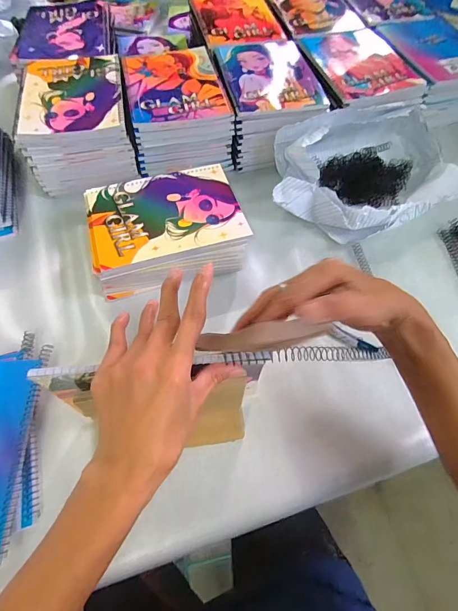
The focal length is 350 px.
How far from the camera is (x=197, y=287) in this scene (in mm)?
266

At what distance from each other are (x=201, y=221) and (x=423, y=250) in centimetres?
35.8

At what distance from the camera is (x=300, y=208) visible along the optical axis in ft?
1.84

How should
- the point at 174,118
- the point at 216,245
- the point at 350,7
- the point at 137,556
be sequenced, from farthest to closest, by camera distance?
the point at 350,7, the point at 174,118, the point at 216,245, the point at 137,556

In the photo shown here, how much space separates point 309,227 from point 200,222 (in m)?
0.20

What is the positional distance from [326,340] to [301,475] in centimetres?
17.1

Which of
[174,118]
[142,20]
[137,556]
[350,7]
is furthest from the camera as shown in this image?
[142,20]

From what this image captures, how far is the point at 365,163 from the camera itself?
24.56 inches

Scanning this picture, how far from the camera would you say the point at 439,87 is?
626 mm

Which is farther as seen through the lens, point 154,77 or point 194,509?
point 154,77

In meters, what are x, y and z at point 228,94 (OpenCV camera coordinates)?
(-0.001, -0.340, 0.564)

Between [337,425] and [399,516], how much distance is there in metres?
0.95

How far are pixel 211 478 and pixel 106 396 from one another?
0.19 metres

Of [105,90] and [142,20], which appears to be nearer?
[105,90]

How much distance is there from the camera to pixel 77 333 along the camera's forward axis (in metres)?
0.46

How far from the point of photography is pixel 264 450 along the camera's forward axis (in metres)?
0.39

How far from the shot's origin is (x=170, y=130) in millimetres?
537

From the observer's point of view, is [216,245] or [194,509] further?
[216,245]

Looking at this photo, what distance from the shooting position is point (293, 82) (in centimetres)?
57.4

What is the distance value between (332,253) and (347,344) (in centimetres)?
15.5

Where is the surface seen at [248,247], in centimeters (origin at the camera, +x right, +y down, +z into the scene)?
(3.1, -9.2, 55.4)

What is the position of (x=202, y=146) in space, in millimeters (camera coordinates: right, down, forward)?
(-44, -263, 579)

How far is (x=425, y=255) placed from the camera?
0.55 metres
